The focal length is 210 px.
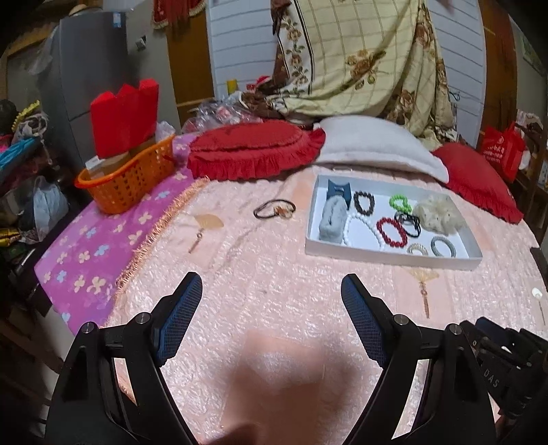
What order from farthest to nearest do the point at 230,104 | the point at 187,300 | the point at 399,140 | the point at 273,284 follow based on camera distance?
the point at 230,104 > the point at 399,140 > the point at 273,284 > the point at 187,300

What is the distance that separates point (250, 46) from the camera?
0.93 m

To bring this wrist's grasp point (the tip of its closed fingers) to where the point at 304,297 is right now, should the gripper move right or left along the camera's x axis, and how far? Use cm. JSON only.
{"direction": "right", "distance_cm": 4.4}

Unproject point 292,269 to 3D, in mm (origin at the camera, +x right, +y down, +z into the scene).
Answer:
(31, 65, 299)

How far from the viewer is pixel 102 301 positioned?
0.26 meters

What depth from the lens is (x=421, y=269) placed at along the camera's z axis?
27.0 centimetres

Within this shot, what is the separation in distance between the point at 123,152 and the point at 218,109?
694 mm

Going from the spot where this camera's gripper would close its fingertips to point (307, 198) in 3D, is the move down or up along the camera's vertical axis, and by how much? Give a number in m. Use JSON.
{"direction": "up", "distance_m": 0.088}

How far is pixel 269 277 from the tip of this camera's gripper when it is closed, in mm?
164

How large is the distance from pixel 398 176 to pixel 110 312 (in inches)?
28.07

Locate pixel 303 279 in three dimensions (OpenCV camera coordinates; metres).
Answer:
(0.045, 0.076, 0.283)

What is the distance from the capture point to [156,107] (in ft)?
1.51

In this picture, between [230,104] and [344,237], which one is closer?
[344,237]

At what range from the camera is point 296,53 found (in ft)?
2.66

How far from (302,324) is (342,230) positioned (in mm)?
164

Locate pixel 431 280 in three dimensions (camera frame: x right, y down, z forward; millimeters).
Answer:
(249, 88, 251)

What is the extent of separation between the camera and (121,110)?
0.35 meters

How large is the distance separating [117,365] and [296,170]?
0.52m

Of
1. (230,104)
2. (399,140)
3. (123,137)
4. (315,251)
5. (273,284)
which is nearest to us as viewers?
(273,284)

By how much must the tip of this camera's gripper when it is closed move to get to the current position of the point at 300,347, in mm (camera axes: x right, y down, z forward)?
(34, 106, 78)

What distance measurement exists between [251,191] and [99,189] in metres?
0.39

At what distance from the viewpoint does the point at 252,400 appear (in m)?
0.16

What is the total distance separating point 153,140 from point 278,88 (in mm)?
762

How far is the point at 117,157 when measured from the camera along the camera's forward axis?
1.325 feet

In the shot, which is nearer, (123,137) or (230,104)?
(123,137)

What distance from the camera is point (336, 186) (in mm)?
416

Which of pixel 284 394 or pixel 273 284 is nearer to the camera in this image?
pixel 284 394
